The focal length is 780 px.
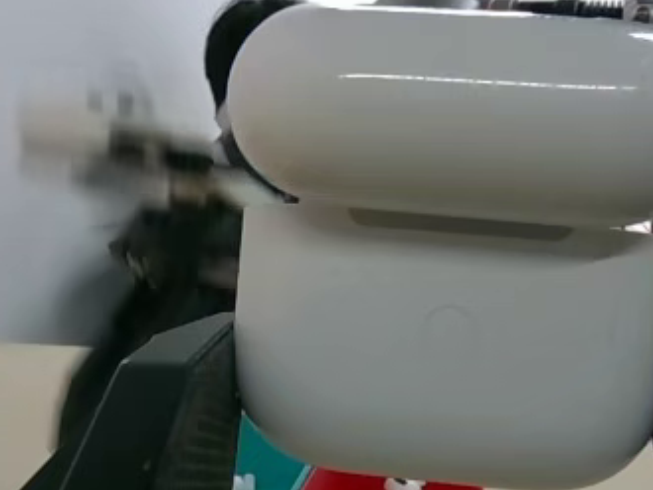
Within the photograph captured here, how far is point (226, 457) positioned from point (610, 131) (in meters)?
0.055

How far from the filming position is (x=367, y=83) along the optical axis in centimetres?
7.9

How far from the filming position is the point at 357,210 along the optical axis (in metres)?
0.089

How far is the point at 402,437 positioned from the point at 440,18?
4.6 cm

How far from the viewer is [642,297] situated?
0.267 feet

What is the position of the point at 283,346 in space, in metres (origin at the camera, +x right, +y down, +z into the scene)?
(-0.005, 0.012, 0.090)

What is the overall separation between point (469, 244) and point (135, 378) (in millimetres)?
38

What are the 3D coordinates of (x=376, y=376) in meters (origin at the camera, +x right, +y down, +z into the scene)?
(0.006, 0.015, 0.087)

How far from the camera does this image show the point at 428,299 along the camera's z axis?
86 mm

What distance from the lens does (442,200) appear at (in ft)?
0.270

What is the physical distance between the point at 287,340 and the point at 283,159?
0.021 metres

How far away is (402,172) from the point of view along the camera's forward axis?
0.081 metres

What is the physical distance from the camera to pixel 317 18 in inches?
3.36

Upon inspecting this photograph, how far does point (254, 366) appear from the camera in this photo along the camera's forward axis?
3.64 inches

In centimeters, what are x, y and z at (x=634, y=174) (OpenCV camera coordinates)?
(3.0, -0.7, 7.5)

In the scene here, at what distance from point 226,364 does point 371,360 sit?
1.8 centimetres

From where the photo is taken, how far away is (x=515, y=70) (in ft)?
0.254
